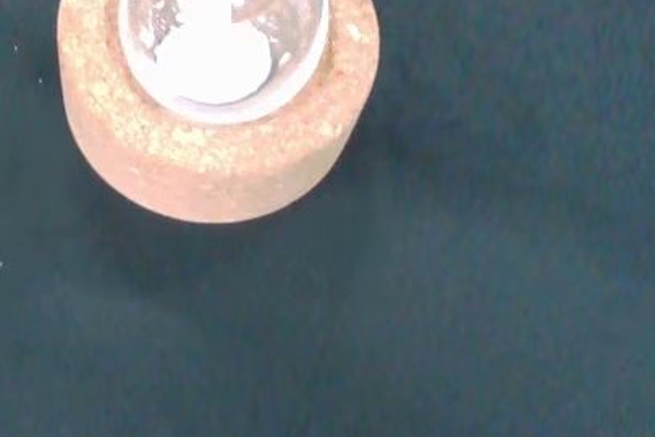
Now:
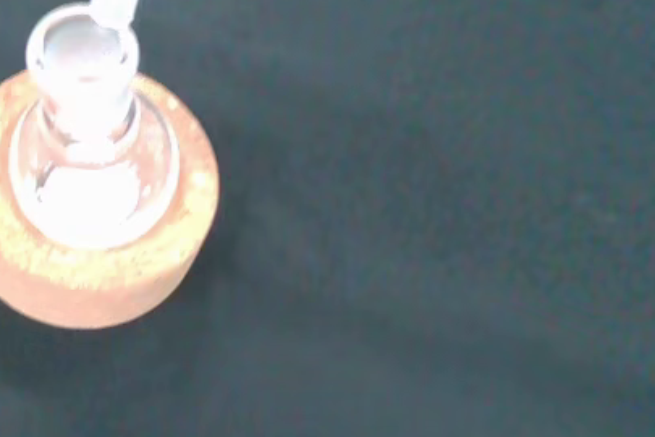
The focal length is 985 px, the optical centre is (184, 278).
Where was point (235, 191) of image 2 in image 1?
[399, 51]
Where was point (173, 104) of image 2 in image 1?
out of view
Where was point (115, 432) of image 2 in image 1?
[257, 347]
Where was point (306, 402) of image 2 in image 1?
[494, 308]
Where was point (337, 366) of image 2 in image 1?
[533, 263]
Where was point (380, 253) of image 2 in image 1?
[587, 121]
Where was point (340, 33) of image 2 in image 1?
out of view
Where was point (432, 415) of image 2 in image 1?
out of view
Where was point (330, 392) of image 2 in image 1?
[525, 295]
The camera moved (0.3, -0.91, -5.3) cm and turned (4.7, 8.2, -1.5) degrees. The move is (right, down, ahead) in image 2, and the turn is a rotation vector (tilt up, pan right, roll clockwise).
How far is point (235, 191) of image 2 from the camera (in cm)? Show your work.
In image 1: (399, 51)
Lens distortion: small
Corrected for the turn = (399, 51) rotated by (-4.7, -8.2, 1.5) degrees = (257, 142)
Shift in y = 142 - 191 = -49 px
Pixels from centre = 142 - 278 = -136 px
Depth = (focal length * move down - pixels from centre * move ahead) / shift = (985 * (-0.91) - (-136) * (-5.3)) / (-49) = (-896.35 - 720.8) / (-49) = -1617.15 / (-49) = 33.0 cm
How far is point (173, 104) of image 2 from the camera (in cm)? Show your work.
In image 1: out of view, so can't triangulate
Depth by eye: about 31.1 cm
